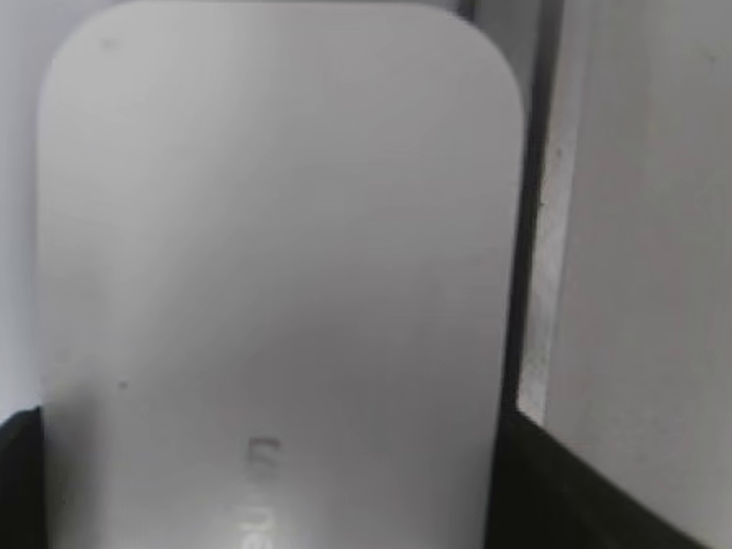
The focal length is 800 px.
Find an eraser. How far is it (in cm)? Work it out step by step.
Position in the image: (271, 174)
Edges: (45, 356), (501, 356)
Span in pixels = 501 − 45 = 456 px
Actual span ≈ 5.9 cm
Distance from the camera = focal length × actual span ÷ span in pixels = 800 × 5.9 ÷ 456 = 10.4 cm
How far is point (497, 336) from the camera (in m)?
0.10
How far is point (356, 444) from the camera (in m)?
0.10
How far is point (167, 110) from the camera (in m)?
0.10
